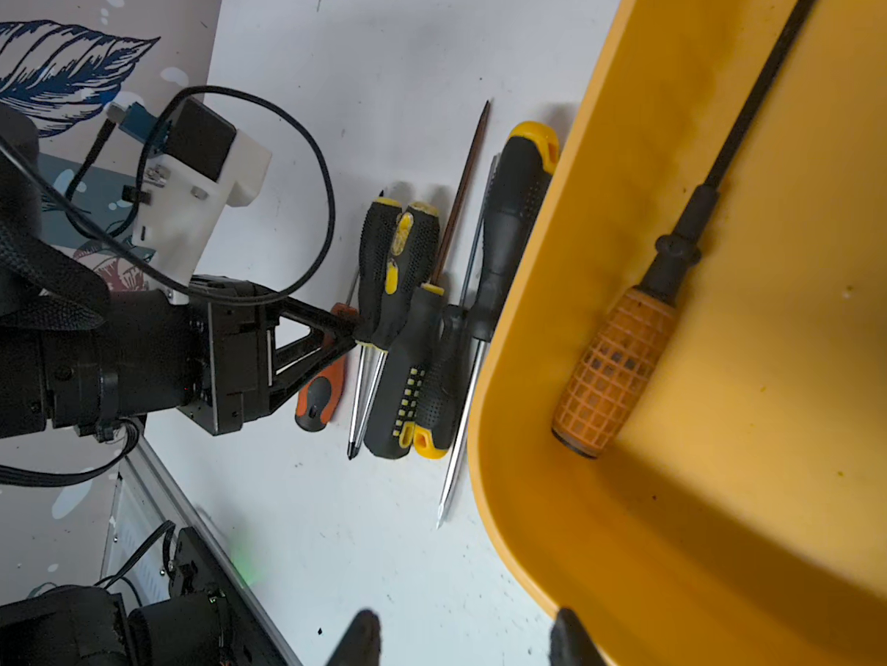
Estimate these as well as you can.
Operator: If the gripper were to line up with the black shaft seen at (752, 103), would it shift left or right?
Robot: right
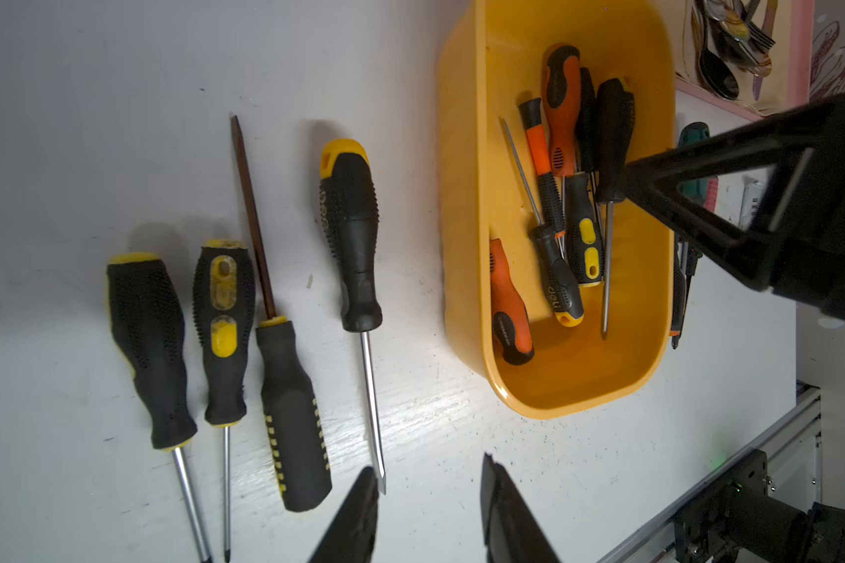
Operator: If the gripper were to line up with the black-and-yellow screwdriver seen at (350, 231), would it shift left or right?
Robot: left
